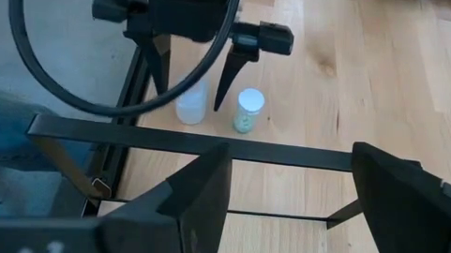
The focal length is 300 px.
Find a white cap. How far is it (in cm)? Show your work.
Pixel: (250, 96)
Edge pixels: (238, 100), (263, 100)
Size in the image = 263 − 238 = 25 px
True size ≈ 2.5 cm
Depth = focal length × true size ÷ size in the image = 300 × 2.5 ÷ 25 = 30.0 cm
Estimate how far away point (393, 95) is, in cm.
42.1
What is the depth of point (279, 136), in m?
0.36
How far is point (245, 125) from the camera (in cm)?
33.3
